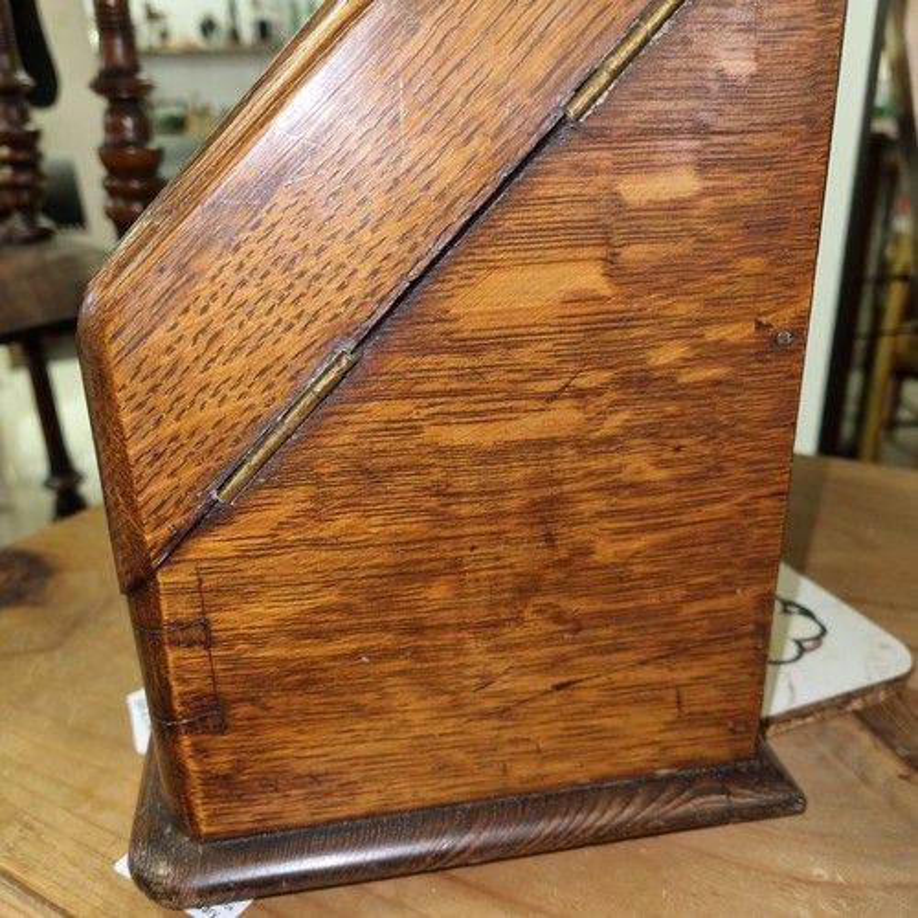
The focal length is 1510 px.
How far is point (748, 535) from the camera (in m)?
0.802
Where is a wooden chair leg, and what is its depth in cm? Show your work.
Position in the image: (52, 436)
Edges: (32, 340), (70, 514)
Size in pixels = sqrt((70 - 32)**2 + (514 - 340)**2) = 178 px
Actual size ~ 20.0 cm
Distance from the camera = focal length * actual size / size in pixels = 1510 * 20.0 / 178 = 169.7 cm
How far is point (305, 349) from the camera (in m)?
0.728
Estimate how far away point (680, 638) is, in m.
0.818
